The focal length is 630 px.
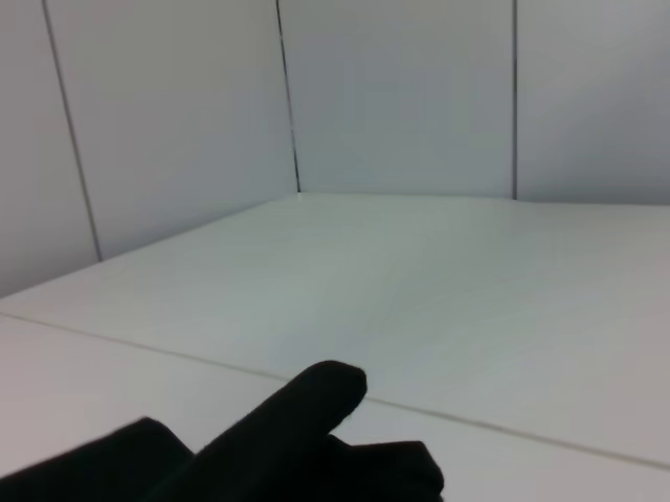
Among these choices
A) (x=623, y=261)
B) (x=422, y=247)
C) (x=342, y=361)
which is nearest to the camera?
(x=342, y=361)

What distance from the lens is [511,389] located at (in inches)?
16.60

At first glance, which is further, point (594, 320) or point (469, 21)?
point (469, 21)

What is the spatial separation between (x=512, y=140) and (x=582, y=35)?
0.161 m

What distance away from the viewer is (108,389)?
1.606 feet

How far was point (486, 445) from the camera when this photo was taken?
36.6cm

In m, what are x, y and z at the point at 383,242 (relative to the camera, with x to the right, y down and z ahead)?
(0.054, -0.014, 0.803)

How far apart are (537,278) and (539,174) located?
0.323 m

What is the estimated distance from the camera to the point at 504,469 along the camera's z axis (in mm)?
343

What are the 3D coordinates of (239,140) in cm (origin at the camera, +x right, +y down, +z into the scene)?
(-16.7, -18.5, 104.1)

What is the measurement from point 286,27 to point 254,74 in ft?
0.314

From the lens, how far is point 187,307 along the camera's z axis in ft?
2.128

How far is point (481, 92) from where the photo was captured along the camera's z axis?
2.963 ft

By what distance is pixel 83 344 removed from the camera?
0.583m

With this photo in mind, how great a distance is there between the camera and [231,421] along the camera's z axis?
0.421 meters

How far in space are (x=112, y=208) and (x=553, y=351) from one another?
25.82 inches

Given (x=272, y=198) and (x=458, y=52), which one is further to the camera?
(x=272, y=198)

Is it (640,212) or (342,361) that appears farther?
(640,212)

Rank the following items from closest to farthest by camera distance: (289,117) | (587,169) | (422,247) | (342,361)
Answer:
(342,361) < (422,247) < (587,169) < (289,117)

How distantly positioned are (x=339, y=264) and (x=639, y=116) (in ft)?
1.393

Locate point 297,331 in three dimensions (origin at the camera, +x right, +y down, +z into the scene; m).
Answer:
(-0.038, 0.069, 0.561)

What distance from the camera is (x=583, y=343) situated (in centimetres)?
47.5

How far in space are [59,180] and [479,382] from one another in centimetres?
64.0
